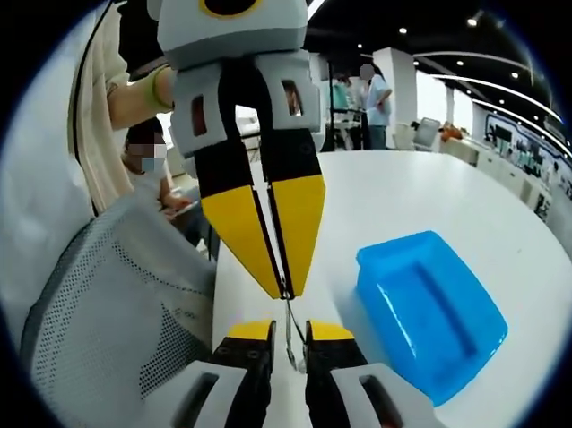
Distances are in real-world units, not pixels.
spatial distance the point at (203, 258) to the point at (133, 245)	0.102 meters.
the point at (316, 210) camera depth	0.071 meters.
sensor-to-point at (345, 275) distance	0.215 meters.
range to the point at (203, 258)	0.238 meters.
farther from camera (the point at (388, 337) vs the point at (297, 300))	The point at (297, 300).
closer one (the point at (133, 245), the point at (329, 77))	The point at (133, 245).
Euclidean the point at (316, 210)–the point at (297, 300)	0.156 meters.
